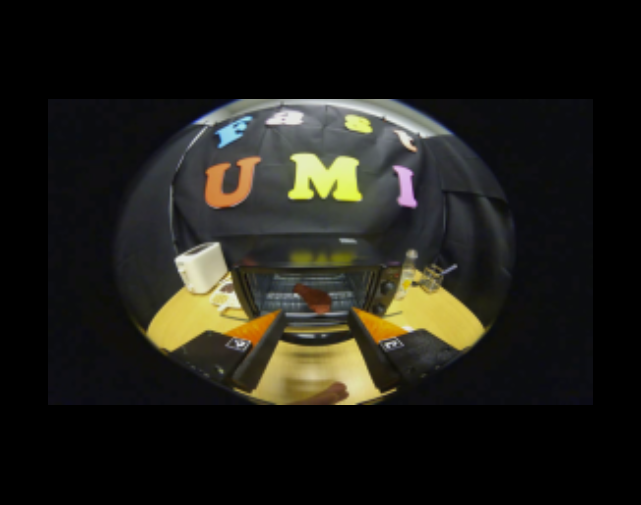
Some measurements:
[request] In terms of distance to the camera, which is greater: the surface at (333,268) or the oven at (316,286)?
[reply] The oven at (316,286).
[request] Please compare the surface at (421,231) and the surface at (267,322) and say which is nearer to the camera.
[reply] The surface at (267,322).
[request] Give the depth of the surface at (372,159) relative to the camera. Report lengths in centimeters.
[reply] About 49.9 centimeters.
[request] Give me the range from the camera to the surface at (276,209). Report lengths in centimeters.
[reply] About 51.4 centimeters.
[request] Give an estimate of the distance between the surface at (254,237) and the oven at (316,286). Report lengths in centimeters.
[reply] About 35.2 centimeters.
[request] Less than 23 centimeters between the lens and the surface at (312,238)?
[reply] No.
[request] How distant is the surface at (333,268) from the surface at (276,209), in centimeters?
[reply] About 43.1 centimeters.
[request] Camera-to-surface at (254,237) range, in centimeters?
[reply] About 53.0 centimeters.
